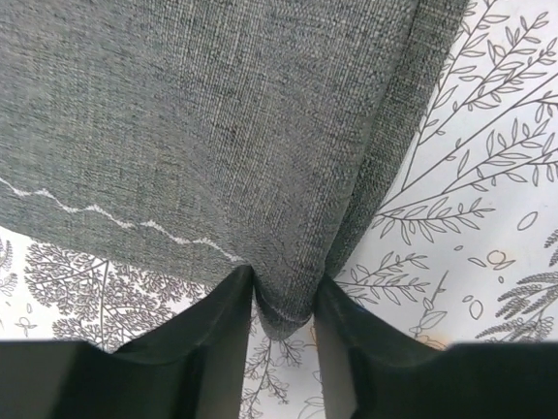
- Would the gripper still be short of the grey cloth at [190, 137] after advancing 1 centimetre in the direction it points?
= yes
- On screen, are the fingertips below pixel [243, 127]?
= yes
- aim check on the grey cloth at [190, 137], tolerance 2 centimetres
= no
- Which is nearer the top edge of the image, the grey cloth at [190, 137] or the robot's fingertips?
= the grey cloth at [190, 137]
